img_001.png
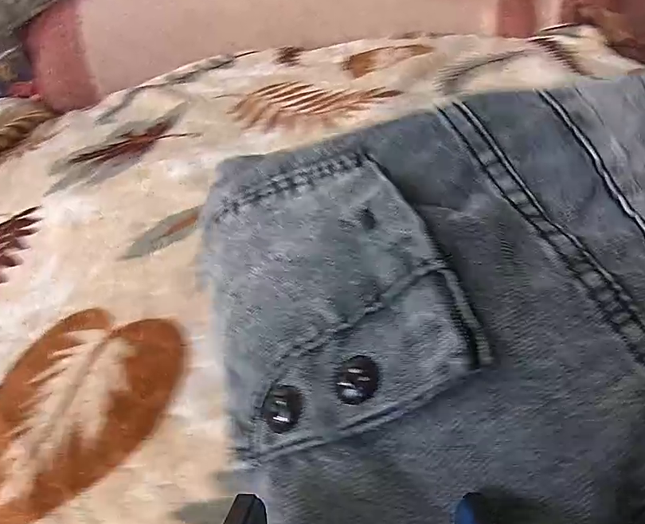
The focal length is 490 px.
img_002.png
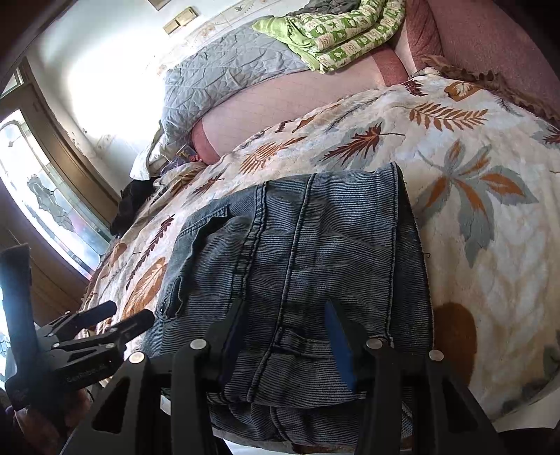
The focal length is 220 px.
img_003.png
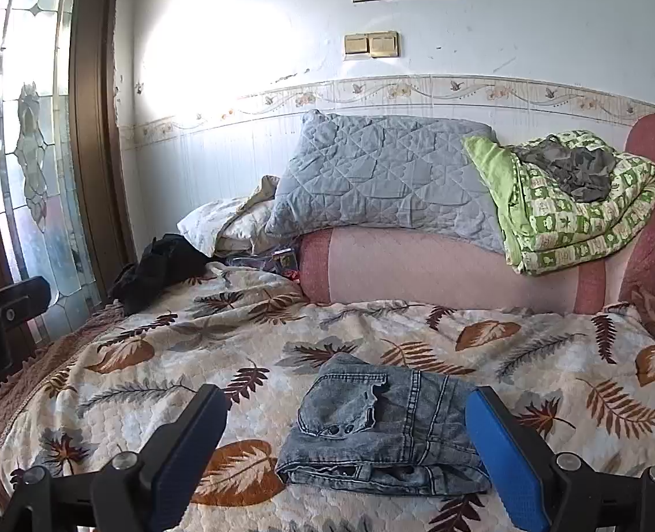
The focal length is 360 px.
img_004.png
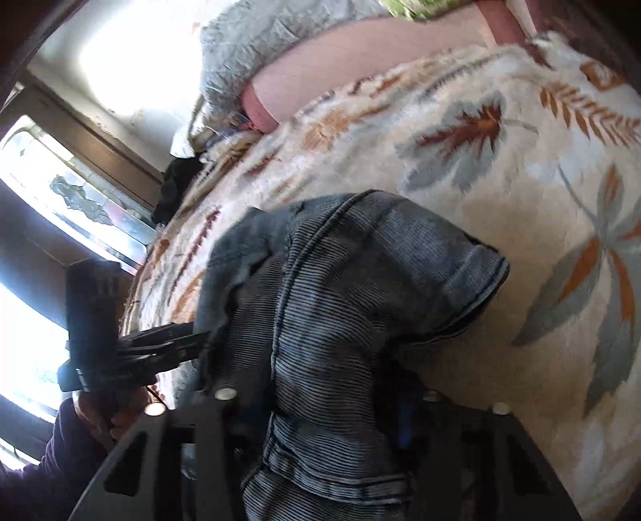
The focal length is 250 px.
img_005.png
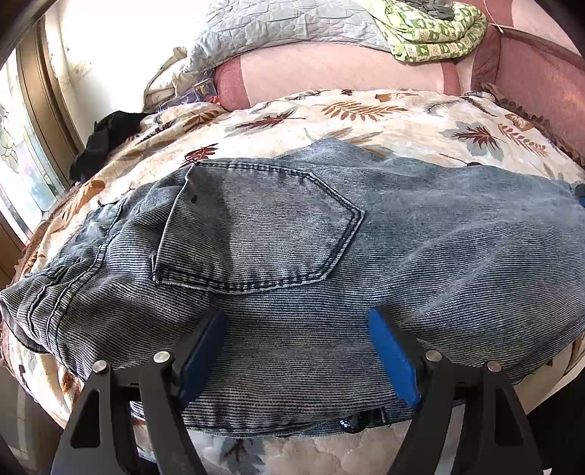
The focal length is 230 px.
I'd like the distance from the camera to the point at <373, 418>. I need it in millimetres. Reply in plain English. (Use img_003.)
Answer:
The point at <373, 418> appears at a camera distance of 390mm.
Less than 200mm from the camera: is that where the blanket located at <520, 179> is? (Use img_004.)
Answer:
Yes.
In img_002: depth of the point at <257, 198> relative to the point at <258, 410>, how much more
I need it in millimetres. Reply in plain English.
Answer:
Compared with the point at <258, 410>, the point at <257, 198> is farther from the lens by 88mm.
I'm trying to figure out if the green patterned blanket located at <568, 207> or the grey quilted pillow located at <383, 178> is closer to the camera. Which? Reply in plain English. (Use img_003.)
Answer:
Checking the green patterned blanket located at <568, 207> against the grey quilted pillow located at <383, 178>, the one with less depth is the green patterned blanket.
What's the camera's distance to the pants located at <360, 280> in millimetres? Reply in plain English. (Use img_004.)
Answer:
The z-distance from the camera to the pants located at <360, 280> is 95mm.
